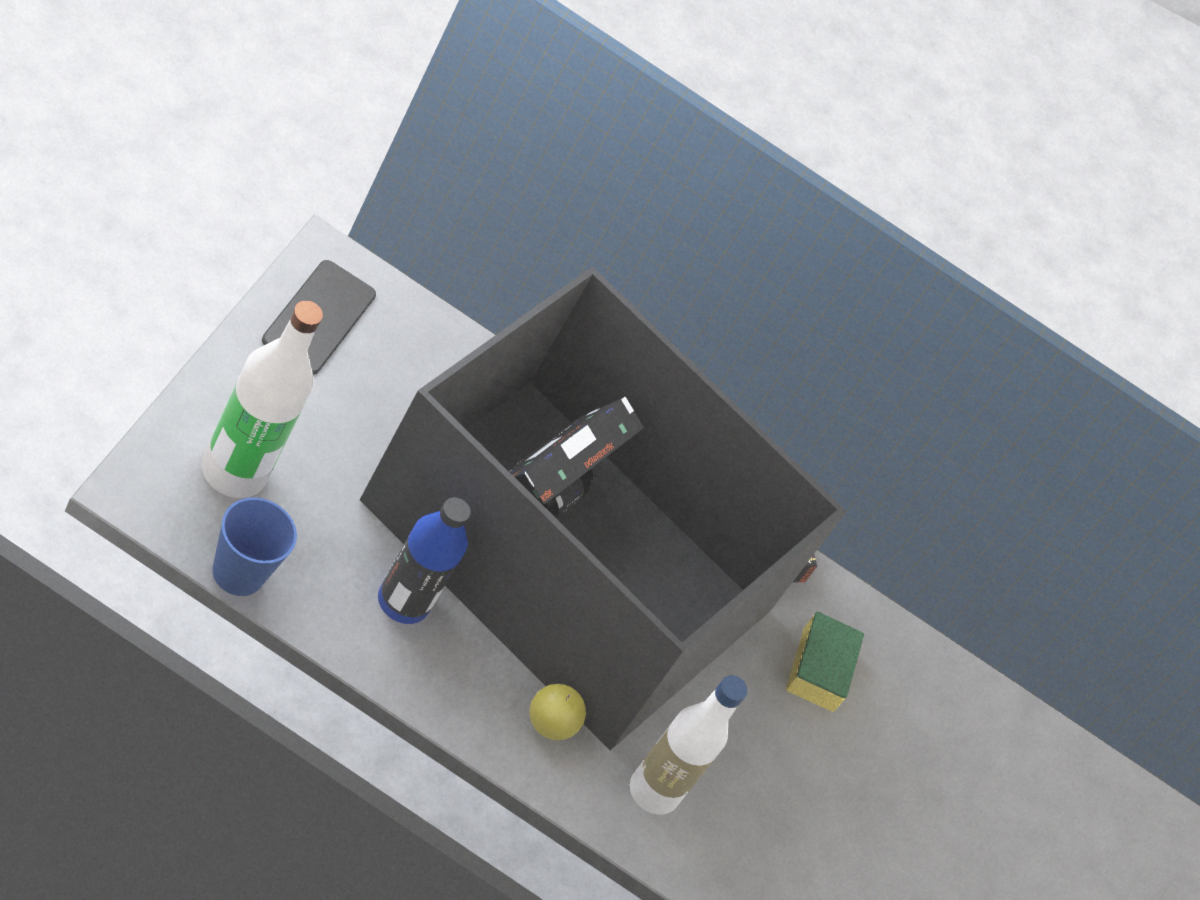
- measured depth of point (542, 359): 12 ft.
- camera depth of the bottle at (686, 749): 11 ft.
- nearer of the phone at (336, 305) and point (317, 211): The phone at (336, 305).
